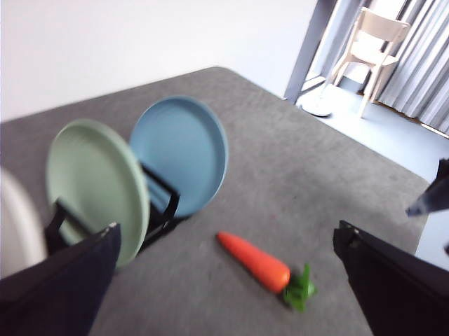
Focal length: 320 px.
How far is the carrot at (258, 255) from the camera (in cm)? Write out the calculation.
Actual size ~ 16.7 cm
Opposite edges: (226, 232), (311, 294)
Size in the image = sqrt((311 - 226)**2 + (294 - 232)**2) = 105 px
Depth = focal length * actual size / size in the image = 320 * 16.7 / 105 = 50.9 cm
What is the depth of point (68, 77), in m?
0.72
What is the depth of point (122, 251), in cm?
43.7
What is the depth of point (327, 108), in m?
2.78
